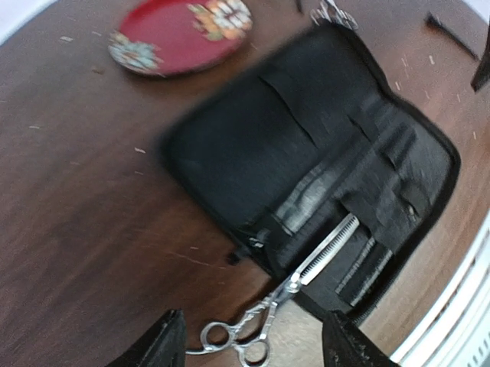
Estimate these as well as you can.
Hey, the gripper's getting a bit close to the black case at column 308, row 141 — which way should it scoot sideways to line up?
Right.
what side of the gripper is the scissors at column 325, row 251 on, horizontally speaking, in this image?
Right.
To head to the black case at column 308, row 141, should the scissors move down or up in the image?
Up.
